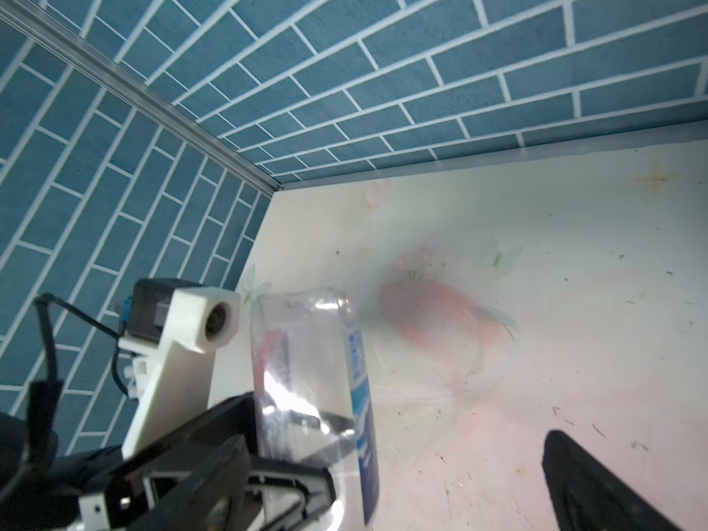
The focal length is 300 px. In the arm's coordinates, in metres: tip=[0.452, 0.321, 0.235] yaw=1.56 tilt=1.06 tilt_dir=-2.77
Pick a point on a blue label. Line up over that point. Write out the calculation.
Blue label: pixel (363, 410)
Spot straight below the gripper: (530, 446)
Gap right in the image ~ -0.040 m
Gap up in the image ~ 0.016 m
Image right, in the arm's axes = (cos(yaw), sin(yaw)) = (cos(1.56), sin(1.56)) = (0.011, 1.000)
Image up, in the arm's axes = (-sin(yaw), cos(yaw)) = (-1.000, 0.011)
Move = gap right * image right + gap up * image up = -0.040 * (0.011, 1.000) + 0.016 * (-1.000, 0.011) = (-0.016, -0.040) m
Goal = tip + move = (0.452, 0.321) + (-0.016, -0.040) = (0.436, 0.281) m
Distance to move = sqrt((-0.016)**2 + (-0.040)**2) = 0.043 m
Lined up before the move (within 0.02 m)? 0.043 >= 0.02, so no
